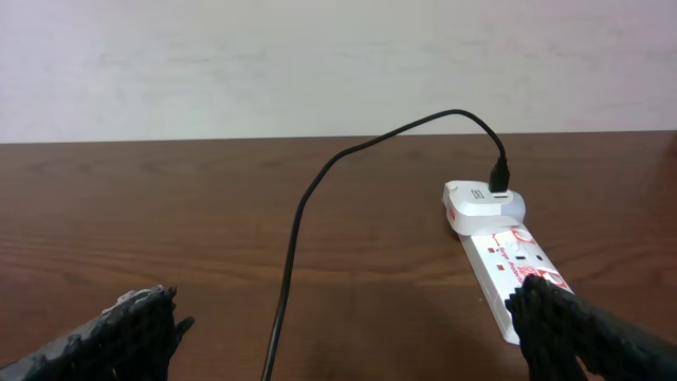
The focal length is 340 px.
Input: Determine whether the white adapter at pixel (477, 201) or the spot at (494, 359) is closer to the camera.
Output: the spot at (494, 359)
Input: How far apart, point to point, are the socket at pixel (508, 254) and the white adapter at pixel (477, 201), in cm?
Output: 5.4 cm
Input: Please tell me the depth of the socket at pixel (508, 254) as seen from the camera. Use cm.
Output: 30.8 cm
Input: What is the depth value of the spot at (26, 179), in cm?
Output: 52.7 cm
